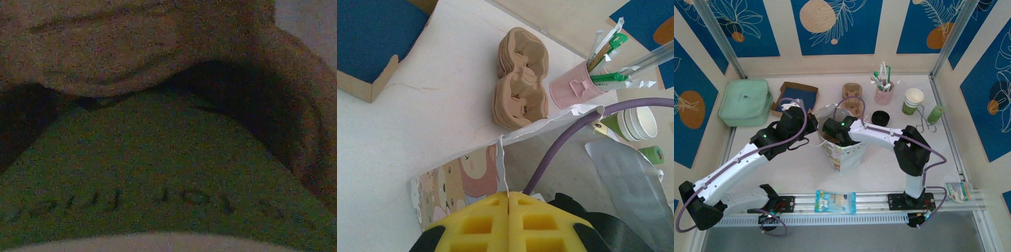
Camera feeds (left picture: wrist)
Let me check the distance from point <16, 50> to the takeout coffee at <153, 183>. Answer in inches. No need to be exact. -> ~2 in
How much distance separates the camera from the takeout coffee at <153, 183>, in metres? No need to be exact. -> ~0.06 m
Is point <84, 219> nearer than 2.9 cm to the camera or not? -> No
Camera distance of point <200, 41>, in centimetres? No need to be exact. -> ~8 cm
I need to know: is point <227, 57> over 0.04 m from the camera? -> Yes
